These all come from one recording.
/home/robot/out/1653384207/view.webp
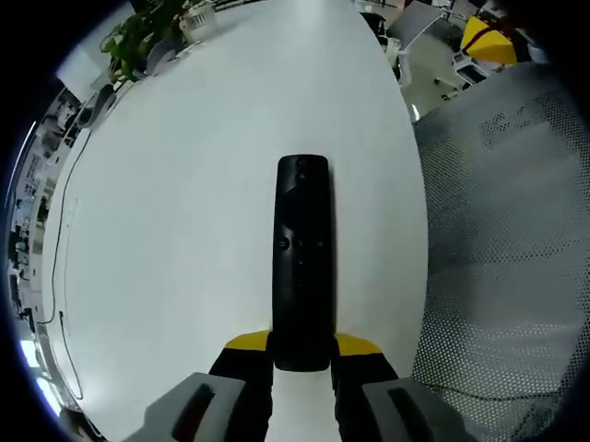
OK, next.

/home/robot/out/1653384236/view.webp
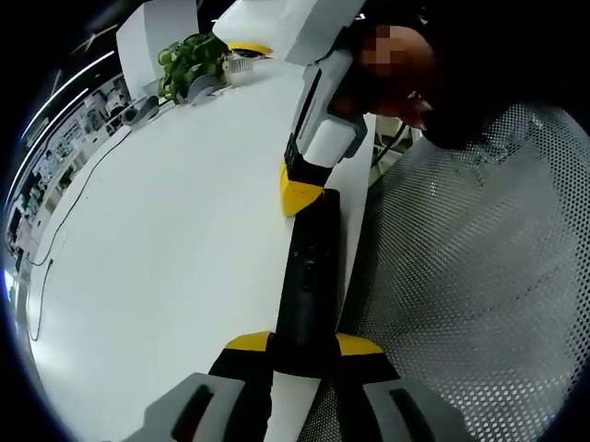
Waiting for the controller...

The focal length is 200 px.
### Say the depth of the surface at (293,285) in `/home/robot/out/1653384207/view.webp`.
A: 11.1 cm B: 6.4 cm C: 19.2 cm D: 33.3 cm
A

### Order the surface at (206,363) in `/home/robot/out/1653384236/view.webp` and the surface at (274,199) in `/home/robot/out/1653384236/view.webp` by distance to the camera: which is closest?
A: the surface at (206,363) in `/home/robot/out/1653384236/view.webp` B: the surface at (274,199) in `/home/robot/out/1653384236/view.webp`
A

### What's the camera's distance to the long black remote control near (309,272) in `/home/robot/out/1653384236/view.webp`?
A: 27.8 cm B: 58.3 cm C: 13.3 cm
C

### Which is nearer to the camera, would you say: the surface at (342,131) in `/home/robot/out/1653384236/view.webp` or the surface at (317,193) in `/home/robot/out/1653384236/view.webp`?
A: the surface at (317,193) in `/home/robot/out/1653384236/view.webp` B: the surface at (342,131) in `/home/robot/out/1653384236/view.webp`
B

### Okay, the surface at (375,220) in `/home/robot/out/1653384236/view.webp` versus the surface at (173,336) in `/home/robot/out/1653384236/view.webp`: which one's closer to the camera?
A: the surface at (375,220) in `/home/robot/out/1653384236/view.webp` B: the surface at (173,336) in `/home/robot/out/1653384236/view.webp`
B

